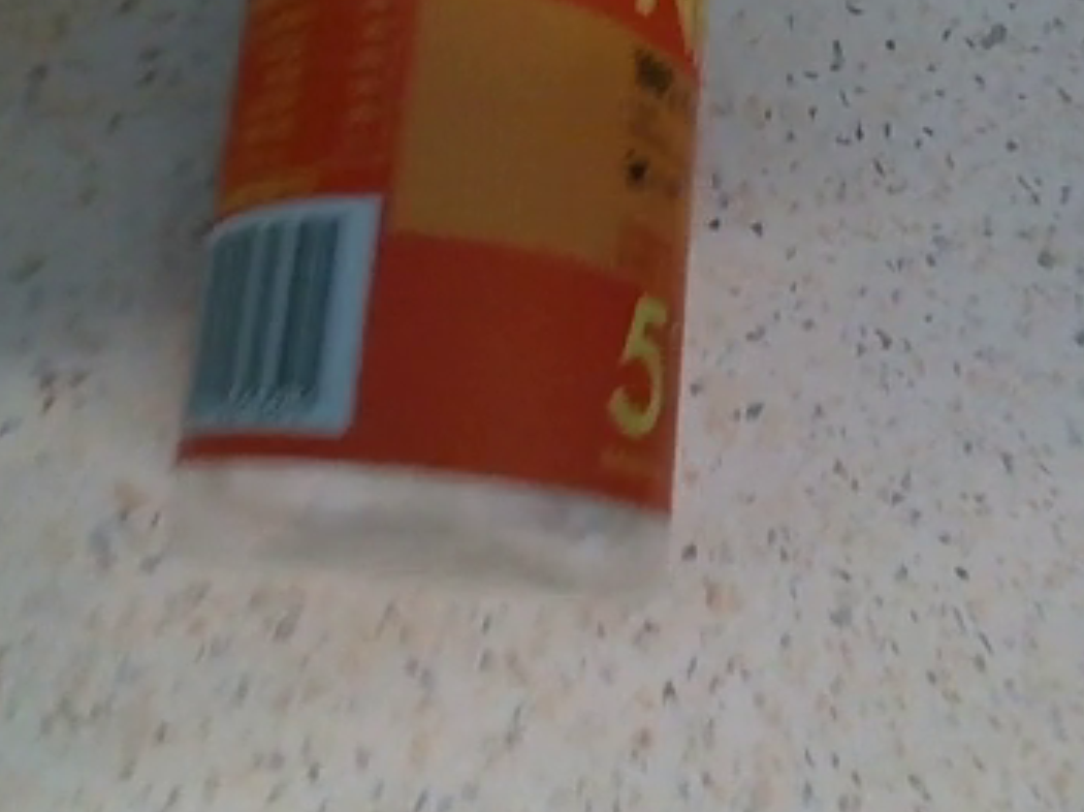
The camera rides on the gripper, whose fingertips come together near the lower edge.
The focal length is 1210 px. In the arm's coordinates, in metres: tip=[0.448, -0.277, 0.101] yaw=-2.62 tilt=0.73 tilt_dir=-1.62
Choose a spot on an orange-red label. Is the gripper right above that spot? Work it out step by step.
Orange-red label: at (447, 196)
Going straight down, the gripper lands at: (295, 655)
Error right in the image: about 0.000 m
Error up in the image: about 0.053 m
Image right, in the arm's axes = (cos(yaw), sin(yaw)) = (cos(-2.62), sin(-2.62)) = (-0.867, -0.498)
Image up, in the arm's axes = (-sin(yaw), cos(yaw)) = (0.498, -0.867)
Move = error right * image right + error up * image up = 0.000 * (-0.867, -0.498) + 0.053 * (0.498, -0.867) = (0.026, -0.046) m
Target = tip + move = (0.448, -0.277) + (0.026, -0.046) = (0.474, -0.323) m
Distance to move = sqrt(0.026^2 + (-0.046)^2) = 0.053 m
Lined up (within 0.02 m)? 0.053 >= 0.02, so no
